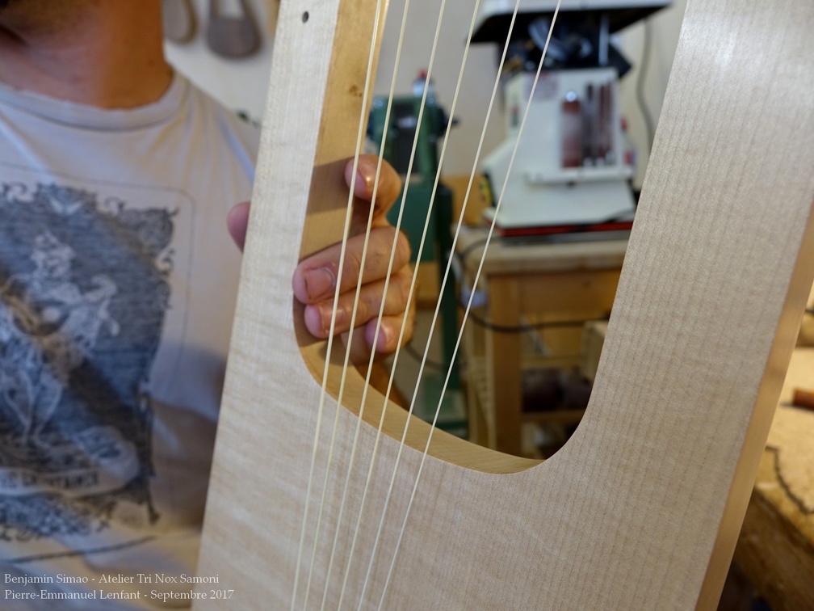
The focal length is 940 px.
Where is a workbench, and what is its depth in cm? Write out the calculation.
Pixel: (527, 306)
Endpoints: (479, 443), (560, 242)
Apparent size = √((560 − 479)² + (443 − 242)²) = 217 px
True size ≈ 44.0 cm
Depth = focal length × true size / apparent size = 940 × 44.0 / 217 = 190.6 cm
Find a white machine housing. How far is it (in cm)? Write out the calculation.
Pixel: (545, 154)
Endpoints: (558, 225), (560, 71)
Apparent size = √((560 − 558)² + (225 − 71)²) = 154 px
True size ≈ 33.5 cm
Depth = focal length × true size / apparent size = 940 × 33.5 / 154 = 204.5 cm
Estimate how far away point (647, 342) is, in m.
0.853
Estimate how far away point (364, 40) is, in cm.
97.5
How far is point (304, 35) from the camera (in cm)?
97.2
